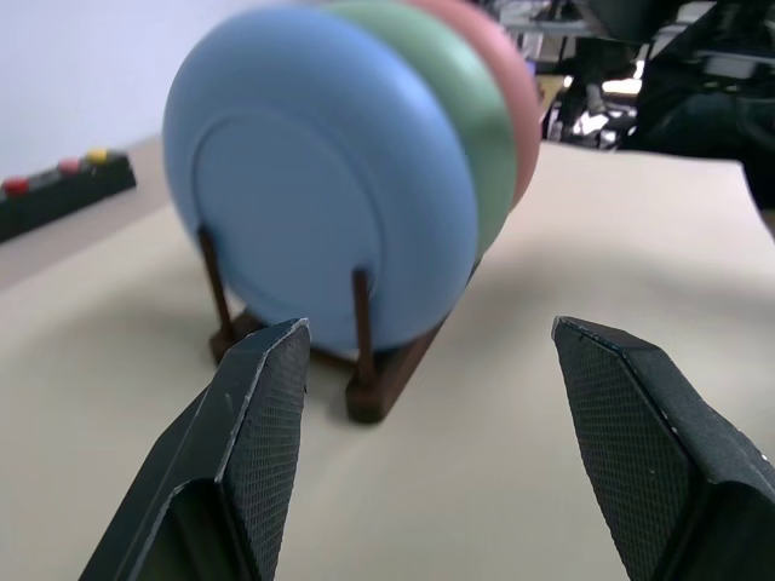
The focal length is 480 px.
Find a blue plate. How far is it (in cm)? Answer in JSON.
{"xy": [321, 193], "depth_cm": 21.1}
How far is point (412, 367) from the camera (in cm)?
29.9
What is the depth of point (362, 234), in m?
0.213
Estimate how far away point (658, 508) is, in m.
0.065
